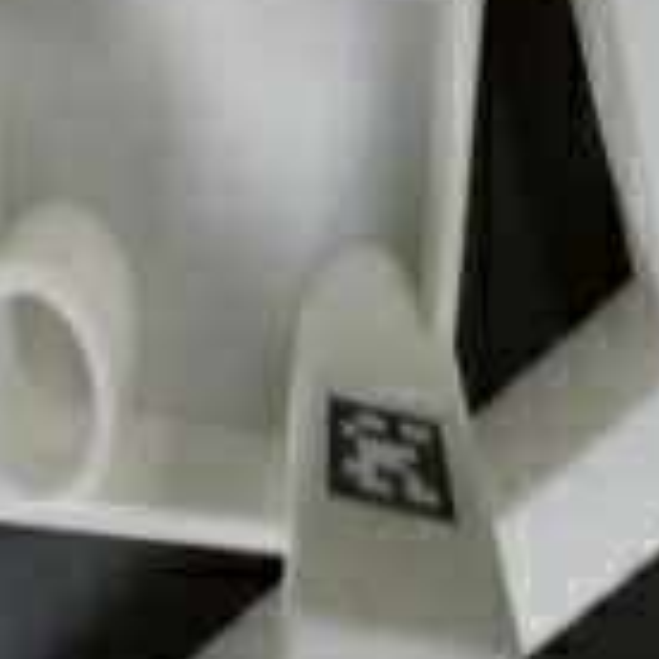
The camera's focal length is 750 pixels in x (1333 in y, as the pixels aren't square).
**At what distance from the camera does the surface at [11, 403] appear? Report lengths in cm. Digits only.**
16.6

**How far is the surface at [355, 288] located from the surface at [59, 556]? Report lengths in cm. Digits only.**
9.0

**Report the depth value at the surface at [54, 317]. Report lengths in cm. Digits only.**
17.7

**Range to the surface at [150, 393]? Report lengths in cm. Digits only.**
18.2

**From where the camera is, is the surface at [613, 599] the more distant one compared to the surface at [355, 288]?**
yes

**How far from the camera would you say the surface at [561, 293] is? Report lengths in cm. Digits only.**
18.1

